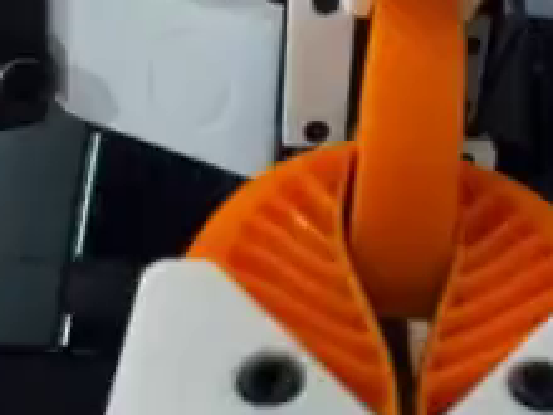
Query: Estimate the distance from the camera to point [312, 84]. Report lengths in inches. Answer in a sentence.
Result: By my estimate, point [312, 84] is 10.7 inches from the camera.
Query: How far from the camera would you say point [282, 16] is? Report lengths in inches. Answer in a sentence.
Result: By my estimate, point [282, 16] is 11.4 inches from the camera.
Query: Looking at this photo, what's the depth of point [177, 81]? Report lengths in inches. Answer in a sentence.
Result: The image puts point [177, 81] at a depth of 12.3 inches.
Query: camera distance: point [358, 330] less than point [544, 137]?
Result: yes
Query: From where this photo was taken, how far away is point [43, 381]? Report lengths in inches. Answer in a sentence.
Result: The depth at point [43, 381] is 72.1 inches.
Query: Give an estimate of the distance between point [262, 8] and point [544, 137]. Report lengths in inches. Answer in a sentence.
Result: The vector from point [262, 8] to point [544, 137] has a length of 6.4 inches.
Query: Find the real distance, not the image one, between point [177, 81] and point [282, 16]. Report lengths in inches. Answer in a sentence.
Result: Point [177, 81] and point [282, 16] sit about 1.8 inches from each other.
